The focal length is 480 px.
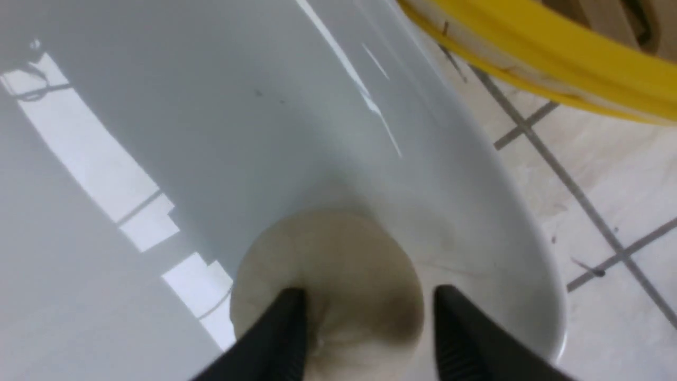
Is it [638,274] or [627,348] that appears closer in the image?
[627,348]

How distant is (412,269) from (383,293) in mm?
14

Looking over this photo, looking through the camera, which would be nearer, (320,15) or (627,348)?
(627,348)

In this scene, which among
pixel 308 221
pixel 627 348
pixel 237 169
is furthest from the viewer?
pixel 237 169

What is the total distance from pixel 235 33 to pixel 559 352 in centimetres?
12.1

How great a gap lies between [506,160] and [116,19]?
0.12m

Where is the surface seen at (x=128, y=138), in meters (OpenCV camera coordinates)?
(-0.065, -0.017, 0.150)

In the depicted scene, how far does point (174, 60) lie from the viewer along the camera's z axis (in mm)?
142

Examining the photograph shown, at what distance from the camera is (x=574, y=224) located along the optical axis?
0.14 m

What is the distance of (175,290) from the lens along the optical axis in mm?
156

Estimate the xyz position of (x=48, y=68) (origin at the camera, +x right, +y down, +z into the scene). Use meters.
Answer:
(-0.090, -0.040, 0.150)

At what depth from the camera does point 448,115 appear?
0.391 feet

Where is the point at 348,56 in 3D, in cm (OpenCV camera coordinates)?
(0.3, -3.7, 12.9)

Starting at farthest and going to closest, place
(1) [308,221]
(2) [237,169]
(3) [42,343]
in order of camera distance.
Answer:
(3) [42,343] > (2) [237,169] > (1) [308,221]

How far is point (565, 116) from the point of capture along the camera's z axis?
13.2 centimetres

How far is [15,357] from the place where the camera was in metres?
0.17

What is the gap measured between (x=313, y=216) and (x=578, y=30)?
0.229 ft

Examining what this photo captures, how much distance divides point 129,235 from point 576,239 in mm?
136

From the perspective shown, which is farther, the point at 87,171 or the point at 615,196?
the point at 87,171

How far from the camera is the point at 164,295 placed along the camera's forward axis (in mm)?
158

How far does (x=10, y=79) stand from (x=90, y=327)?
86 mm

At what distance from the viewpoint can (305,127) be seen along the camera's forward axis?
0.14m

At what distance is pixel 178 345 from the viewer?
0.16 m
